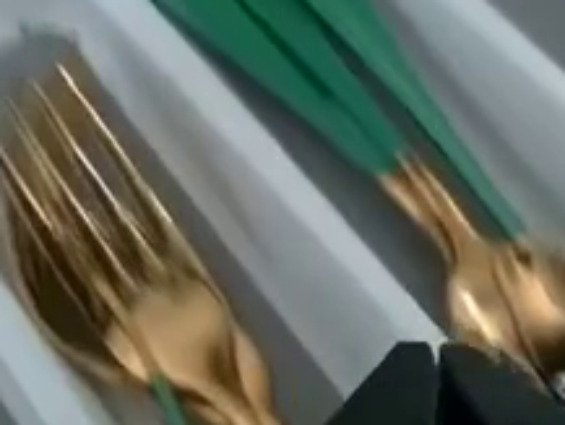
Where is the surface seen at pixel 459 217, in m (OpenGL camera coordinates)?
(0.037, -0.001, -0.173)

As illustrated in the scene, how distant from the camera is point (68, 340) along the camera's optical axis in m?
0.16

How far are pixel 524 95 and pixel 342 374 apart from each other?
7.2 centimetres

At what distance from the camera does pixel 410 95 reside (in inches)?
7.38

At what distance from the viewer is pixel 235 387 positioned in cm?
16.8

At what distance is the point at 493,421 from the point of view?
0.08 meters

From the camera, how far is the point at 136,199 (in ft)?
0.60

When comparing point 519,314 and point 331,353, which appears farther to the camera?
point 331,353

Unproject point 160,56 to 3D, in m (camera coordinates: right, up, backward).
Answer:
(-0.026, 0.034, -0.186)

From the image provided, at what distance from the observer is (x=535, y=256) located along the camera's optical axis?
0.16 metres

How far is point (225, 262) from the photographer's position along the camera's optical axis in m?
0.19

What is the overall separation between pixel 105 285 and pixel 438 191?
7.1 centimetres

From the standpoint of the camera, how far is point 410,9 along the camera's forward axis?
197 millimetres

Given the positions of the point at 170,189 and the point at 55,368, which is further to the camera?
the point at 170,189

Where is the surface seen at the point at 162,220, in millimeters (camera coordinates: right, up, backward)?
(-25, -2, -179)

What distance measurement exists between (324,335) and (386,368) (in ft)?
0.28

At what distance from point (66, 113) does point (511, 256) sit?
0.335 ft

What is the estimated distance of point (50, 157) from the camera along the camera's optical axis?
18.3 centimetres

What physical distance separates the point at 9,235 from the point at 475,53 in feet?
0.35

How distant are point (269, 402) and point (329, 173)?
0.05m

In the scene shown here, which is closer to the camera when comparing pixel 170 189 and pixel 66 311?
pixel 66 311
